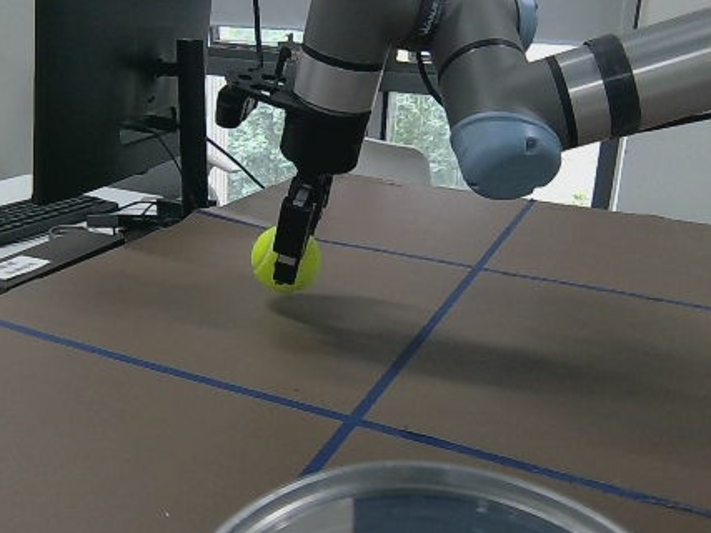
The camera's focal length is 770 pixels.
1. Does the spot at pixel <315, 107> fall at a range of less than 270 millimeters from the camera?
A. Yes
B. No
B.
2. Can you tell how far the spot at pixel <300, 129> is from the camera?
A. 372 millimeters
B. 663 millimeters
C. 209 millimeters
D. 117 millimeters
B.
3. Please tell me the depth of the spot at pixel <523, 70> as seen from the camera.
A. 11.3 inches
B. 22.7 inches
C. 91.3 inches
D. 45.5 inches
B.
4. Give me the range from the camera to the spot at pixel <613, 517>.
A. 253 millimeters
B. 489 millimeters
B.
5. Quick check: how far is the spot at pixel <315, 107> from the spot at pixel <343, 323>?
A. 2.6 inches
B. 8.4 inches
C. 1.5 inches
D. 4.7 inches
B.
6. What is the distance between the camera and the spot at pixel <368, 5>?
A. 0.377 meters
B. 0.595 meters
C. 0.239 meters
B.
